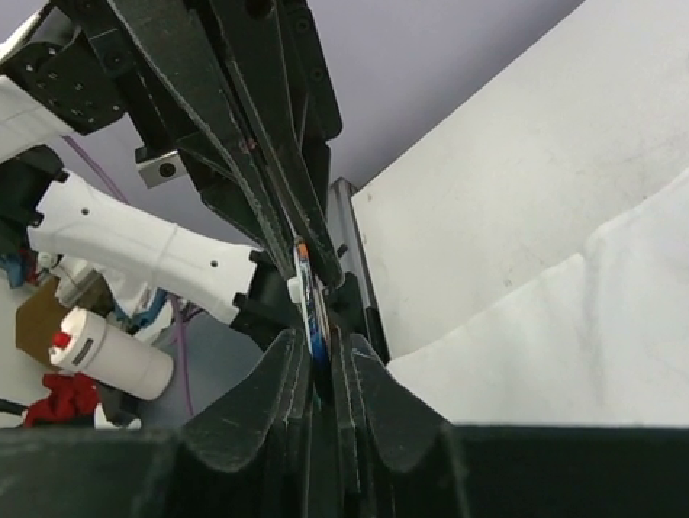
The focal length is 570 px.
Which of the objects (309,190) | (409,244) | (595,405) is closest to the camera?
(309,190)

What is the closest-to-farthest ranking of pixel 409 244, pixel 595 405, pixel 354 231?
pixel 595 405 < pixel 409 244 < pixel 354 231

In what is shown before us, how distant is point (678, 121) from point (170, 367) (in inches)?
28.17

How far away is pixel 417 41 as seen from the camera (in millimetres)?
707

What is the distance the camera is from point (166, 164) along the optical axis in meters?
0.213

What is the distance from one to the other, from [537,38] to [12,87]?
614mm

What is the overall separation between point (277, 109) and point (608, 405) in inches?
13.38

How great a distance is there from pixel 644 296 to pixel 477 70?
1.388 feet

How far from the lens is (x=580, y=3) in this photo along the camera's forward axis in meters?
0.689

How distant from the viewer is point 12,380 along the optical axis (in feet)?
7.377

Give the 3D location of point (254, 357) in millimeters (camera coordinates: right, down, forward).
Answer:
(-116, 127, 734)

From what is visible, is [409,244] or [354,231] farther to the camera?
[354,231]

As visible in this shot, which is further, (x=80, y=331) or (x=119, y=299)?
(x=119, y=299)

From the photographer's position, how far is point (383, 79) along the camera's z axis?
2.415ft

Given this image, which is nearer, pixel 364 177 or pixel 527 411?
pixel 527 411

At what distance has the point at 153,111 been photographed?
201 mm

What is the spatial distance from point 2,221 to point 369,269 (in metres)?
0.377

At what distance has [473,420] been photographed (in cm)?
46.7

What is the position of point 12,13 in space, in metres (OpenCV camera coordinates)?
(-0.374, -0.276, 0.619)

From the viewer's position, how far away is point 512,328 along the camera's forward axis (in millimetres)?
484

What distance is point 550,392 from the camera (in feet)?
1.412

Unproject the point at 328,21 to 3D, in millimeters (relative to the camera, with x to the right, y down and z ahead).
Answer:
(-19, -286, 680)

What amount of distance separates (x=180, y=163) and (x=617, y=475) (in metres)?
0.198
